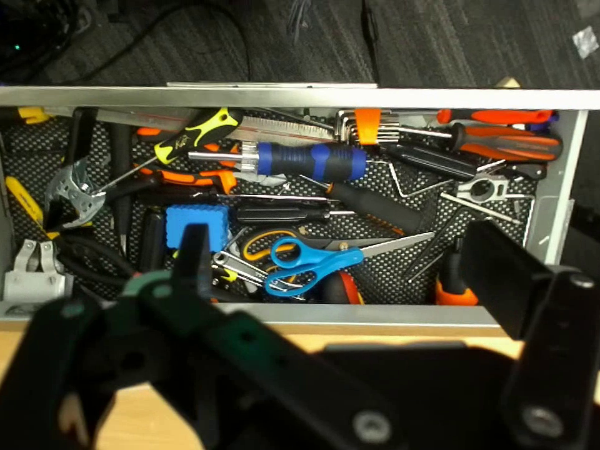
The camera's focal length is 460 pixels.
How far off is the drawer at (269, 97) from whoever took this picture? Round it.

46 cm, roughly.

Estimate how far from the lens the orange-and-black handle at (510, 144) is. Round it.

Somewhere near 50 cm.

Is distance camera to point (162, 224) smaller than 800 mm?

yes

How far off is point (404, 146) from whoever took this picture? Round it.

I'd estimate 50 cm.

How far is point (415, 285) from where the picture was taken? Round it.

58 cm, roughly.

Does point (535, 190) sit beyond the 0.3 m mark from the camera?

yes

